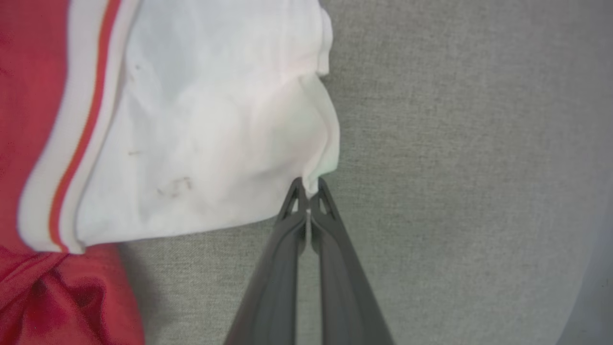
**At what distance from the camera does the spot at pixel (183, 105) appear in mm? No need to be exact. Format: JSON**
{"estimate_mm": 102}

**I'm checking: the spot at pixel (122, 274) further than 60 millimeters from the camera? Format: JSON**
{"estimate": true}

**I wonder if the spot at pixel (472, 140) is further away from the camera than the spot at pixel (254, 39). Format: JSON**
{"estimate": true}

